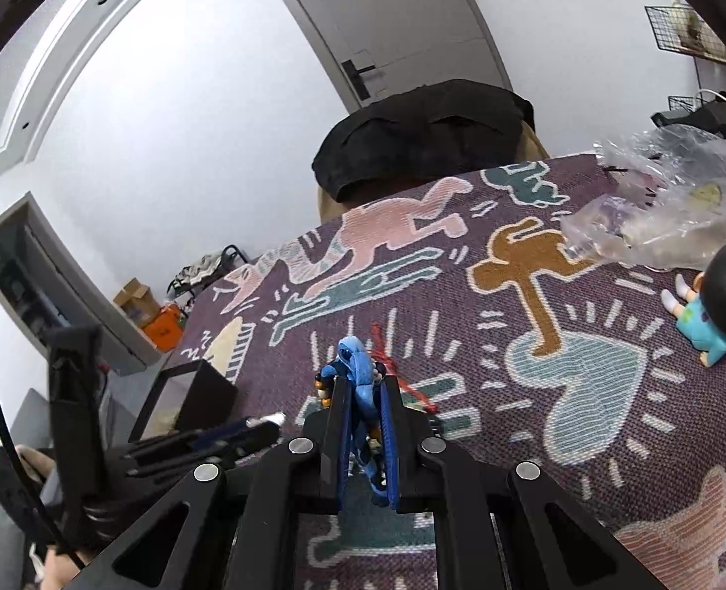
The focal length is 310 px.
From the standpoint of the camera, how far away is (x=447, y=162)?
1.797 feet

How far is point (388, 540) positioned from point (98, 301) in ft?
9.58

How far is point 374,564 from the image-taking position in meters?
0.14

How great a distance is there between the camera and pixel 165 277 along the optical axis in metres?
2.06

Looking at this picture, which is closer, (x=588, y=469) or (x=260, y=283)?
(x=588, y=469)

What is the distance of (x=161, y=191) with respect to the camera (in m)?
1.62

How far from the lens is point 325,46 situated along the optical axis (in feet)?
3.84

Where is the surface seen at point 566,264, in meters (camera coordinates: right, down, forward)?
(0.194, -0.031, 0.249)

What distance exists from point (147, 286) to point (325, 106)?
196.1cm

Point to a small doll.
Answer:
[718,299]

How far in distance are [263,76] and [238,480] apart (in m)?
1.77

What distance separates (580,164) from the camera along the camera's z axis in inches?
13.39

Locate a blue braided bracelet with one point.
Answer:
[359, 379]

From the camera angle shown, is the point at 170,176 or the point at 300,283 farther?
the point at 170,176

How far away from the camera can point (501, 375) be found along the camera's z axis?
20.6 cm

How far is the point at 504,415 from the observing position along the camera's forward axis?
0.595 feet

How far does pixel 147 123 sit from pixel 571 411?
7.204 feet

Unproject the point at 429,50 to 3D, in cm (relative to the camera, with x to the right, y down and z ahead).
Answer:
(33.5, -124.2, 117.5)

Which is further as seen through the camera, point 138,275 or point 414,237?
point 138,275
